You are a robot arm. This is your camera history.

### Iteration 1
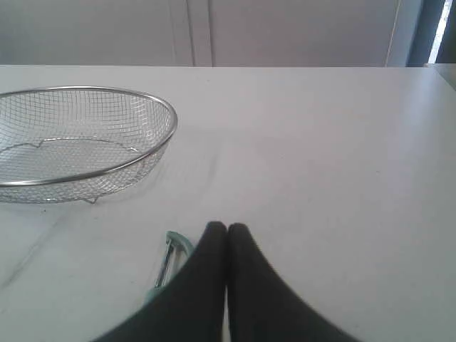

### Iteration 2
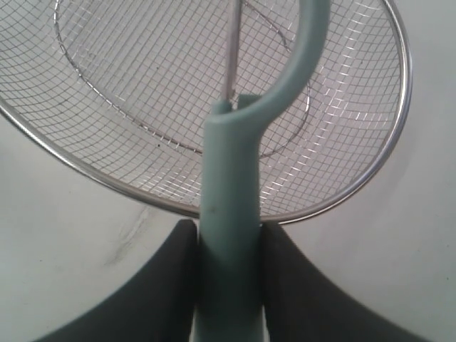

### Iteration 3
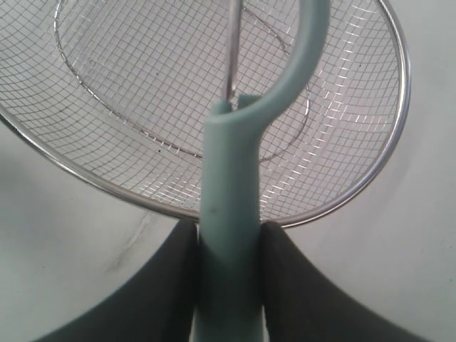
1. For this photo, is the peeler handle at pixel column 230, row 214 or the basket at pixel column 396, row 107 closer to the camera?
The peeler handle
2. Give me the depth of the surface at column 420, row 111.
11.0 inches
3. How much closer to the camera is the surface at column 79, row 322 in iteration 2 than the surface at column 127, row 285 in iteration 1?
9.0 inches
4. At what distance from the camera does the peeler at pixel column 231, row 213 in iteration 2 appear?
4.0 inches
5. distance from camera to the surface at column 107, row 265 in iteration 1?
12.4 inches
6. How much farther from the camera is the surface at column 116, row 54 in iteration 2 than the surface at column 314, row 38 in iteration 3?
6.5 inches
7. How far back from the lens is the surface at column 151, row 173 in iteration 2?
10.3 inches
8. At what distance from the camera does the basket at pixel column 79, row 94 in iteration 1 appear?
19.4 inches
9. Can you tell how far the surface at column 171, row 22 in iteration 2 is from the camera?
10.7 inches
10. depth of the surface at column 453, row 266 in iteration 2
10.5 inches
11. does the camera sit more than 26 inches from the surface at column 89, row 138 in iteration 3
No
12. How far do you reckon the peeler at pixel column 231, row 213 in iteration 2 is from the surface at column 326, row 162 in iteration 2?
7.2 inches
